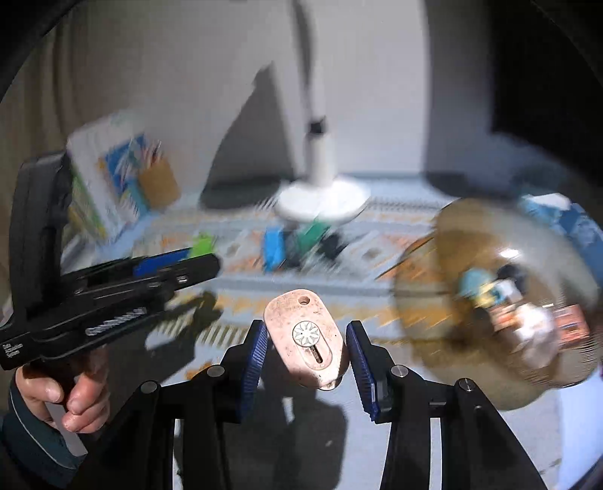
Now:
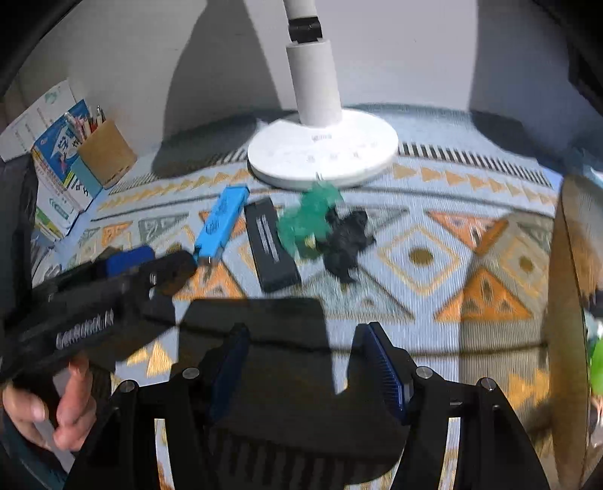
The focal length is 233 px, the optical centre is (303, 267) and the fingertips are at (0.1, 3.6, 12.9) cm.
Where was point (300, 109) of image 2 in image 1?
[310, 175]
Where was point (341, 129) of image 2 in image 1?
[335, 188]
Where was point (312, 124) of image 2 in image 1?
[317, 185]
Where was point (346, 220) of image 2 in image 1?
[330, 237]
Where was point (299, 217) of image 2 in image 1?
[302, 236]
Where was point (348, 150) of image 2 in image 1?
[338, 201]
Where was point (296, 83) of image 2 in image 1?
[308, 159]
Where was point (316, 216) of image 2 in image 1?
[312, 236]
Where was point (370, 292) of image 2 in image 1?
[340, 270]
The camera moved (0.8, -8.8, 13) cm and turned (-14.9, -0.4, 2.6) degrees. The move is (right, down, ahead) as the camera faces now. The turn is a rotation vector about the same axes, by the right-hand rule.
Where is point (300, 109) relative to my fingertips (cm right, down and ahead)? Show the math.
Match in image 1: (310, 175)
Lens distortion: too large to triangulate
Depth by eye ≈ 21.4 cm
Right of the camera ≈ -0.3 cm
Down from the camera ≈ -17.5 cm
Offset = (right, down, depth) - fingertips = (-0.3, -17.5, 21.4) - (0.1, 3.6, 12.9) = (-0.4, -21.1, 8.5) cm
Between the fingers? no
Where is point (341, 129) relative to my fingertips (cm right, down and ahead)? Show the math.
Match in image 1: (335, 188)
Lens distortion: too large to triangulate
Depth by eye ≈ 21.3 cm
Right of the camera ≈ 4.0 cm
Down from the camera ≈ -14.6 cm
Offset = (right, down, depth) - fingertips = (4.0, -14.6, 21.3) - (0.1, 3.6, 12.9) = (3.9, -18.2, 8.4) cm
Between the fingers? no
